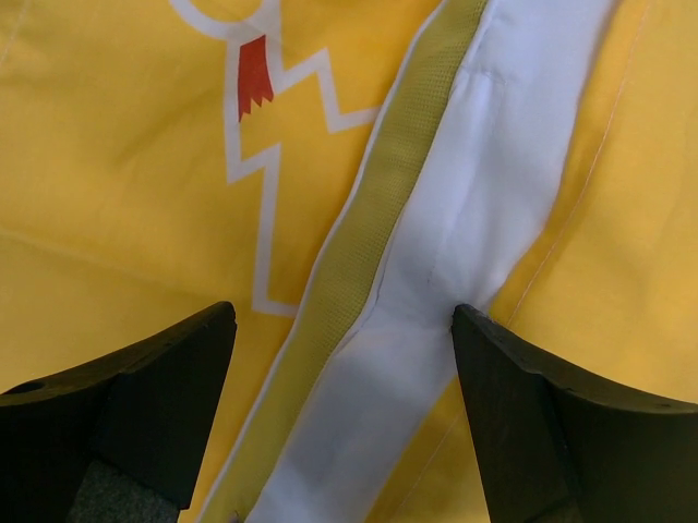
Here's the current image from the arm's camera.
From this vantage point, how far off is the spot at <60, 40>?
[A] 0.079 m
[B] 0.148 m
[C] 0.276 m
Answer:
B
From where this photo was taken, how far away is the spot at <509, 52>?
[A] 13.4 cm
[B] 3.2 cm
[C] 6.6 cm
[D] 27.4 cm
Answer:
A
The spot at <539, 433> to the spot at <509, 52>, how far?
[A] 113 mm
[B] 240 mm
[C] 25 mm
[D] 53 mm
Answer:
A
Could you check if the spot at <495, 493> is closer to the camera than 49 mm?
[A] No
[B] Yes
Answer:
A
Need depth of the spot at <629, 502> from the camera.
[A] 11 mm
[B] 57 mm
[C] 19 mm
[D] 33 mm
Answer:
B
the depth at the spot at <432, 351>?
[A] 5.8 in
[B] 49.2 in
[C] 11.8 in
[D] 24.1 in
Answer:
A
